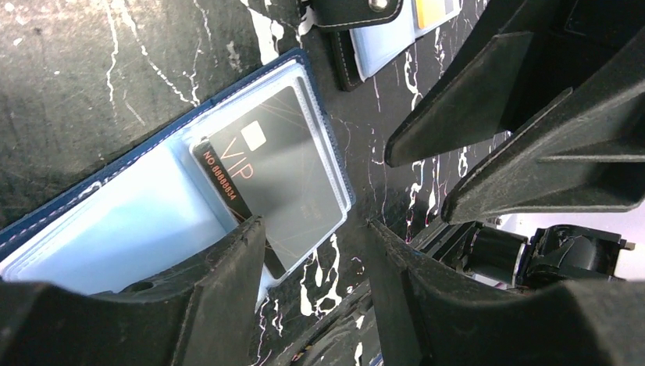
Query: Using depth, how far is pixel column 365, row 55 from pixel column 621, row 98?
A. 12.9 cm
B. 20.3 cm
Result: A. 12.9 cm
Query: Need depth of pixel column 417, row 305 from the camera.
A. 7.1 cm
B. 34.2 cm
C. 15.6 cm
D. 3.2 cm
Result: A. 7.1 cm
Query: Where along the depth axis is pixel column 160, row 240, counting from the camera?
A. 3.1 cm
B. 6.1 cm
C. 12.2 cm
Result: C. 12.2 cm
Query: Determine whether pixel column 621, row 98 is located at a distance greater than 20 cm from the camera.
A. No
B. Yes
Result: A. No
